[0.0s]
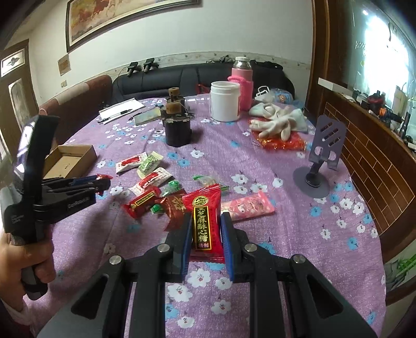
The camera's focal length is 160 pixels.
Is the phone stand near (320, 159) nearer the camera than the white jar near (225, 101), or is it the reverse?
The phone stand.
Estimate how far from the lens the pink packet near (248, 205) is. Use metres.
About 0.207 metres.
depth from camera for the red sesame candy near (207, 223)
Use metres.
About 0.106 metres.
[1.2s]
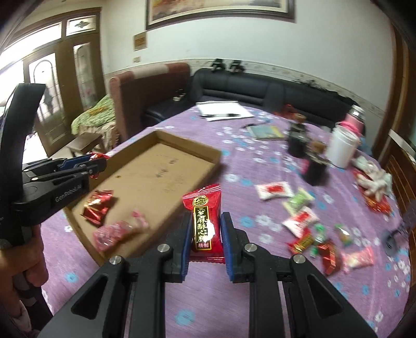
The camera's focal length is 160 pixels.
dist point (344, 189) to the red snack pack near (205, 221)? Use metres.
About 0.362 metres.
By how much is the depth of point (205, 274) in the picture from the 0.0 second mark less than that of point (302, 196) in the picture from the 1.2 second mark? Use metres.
0.098 metres.
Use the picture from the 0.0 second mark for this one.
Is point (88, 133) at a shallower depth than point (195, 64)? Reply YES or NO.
YES.
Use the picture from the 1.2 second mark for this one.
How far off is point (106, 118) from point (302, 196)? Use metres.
About 1.940 metres.
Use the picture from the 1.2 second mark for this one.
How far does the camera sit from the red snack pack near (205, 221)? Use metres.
About 0.109 metres.
